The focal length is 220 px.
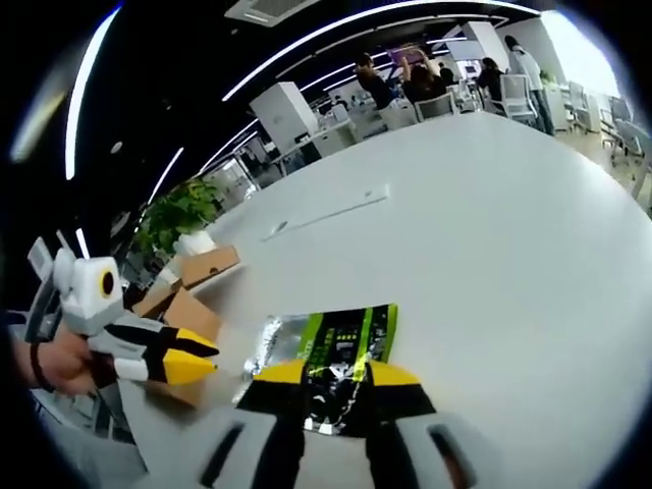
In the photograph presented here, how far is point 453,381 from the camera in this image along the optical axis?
11.2cm

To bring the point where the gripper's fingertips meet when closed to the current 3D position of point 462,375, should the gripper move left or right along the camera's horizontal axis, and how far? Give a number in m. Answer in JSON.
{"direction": "right", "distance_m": 0.074}

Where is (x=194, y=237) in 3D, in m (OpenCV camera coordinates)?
(-0.514, -0.089, 0.656)

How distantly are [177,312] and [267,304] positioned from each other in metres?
0.135

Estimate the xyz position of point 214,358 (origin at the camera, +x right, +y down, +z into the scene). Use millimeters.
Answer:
(-173, 137, 250)

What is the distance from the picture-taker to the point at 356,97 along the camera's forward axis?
4.800m

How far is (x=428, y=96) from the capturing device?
1.621 meters

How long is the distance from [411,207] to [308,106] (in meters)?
6.020

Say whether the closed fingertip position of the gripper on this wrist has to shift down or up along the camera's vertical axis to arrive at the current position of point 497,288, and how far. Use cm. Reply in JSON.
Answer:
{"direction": "up", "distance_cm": 3.3}

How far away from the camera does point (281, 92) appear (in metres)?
3.941

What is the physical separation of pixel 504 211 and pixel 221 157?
665.6 centimetres

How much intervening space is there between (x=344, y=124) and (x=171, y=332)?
10.958ft

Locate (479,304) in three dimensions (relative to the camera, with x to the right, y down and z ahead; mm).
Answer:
(114, 33, 141)

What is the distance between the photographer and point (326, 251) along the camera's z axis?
30.7 centimetres

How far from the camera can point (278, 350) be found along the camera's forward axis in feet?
0.670

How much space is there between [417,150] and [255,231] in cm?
47.8

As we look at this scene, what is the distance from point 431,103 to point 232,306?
256.5cm

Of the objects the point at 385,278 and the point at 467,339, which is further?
the point at 385,278

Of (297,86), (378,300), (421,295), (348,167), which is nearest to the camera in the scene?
(421,295)

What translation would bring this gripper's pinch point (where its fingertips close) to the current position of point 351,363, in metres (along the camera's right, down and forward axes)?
(0.002, 0.026, 0.031)

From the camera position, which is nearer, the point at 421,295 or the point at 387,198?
the point at 421,295

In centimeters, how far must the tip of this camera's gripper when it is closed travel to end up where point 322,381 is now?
5.6

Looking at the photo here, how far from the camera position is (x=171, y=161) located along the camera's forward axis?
377.0 centimetres

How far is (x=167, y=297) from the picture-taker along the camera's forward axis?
0.930 ft

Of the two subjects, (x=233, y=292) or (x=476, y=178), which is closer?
(x=476, y=178)

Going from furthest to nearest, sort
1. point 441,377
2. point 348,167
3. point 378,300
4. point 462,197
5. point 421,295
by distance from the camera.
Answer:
1. point 348,167
2. point 462,197
3. point 378,300
4. point 421,295
5. point 441,377

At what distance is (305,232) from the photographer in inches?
15.29
